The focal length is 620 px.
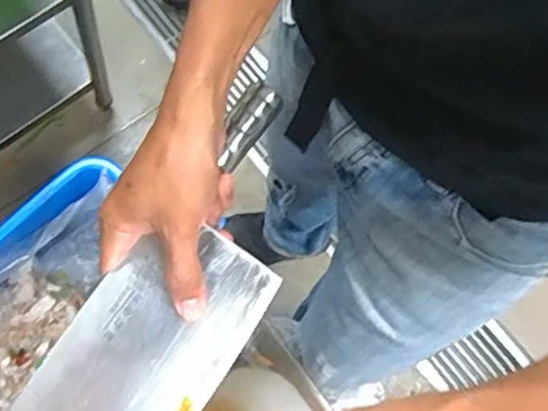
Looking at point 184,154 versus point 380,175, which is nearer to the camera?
point 184,154

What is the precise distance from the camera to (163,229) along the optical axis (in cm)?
41.7

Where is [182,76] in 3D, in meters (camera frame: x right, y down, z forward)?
(-0.059, -0.083, 0.397)

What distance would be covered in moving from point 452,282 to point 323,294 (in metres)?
0.18

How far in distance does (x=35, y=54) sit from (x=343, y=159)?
859 millimetres

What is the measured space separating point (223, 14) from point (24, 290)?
2.092ft

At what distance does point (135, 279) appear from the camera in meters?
0.44

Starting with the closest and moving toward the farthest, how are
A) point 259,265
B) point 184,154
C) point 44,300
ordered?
point 184,154 → point 259,265 → point 44,300

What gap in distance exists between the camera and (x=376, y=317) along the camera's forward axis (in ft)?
2.31

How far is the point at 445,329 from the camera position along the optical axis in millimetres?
677

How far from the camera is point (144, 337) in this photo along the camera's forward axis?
17.09 inches

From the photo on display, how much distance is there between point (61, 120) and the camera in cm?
138.6

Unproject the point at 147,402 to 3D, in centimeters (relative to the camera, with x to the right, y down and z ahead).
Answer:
(-8.5, 12.8, 42.3)

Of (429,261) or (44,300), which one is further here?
(44,300)

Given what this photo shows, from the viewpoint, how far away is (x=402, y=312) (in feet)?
2.21

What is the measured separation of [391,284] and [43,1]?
68.0cm

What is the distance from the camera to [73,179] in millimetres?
835

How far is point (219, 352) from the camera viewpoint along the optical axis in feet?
1.44

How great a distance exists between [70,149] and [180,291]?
108.8cm

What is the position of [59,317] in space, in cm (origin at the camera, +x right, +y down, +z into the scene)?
(-30.8, 16.1, 88.3)

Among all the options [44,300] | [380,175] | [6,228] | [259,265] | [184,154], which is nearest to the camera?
[184,154]

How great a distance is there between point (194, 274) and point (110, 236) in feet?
0.21
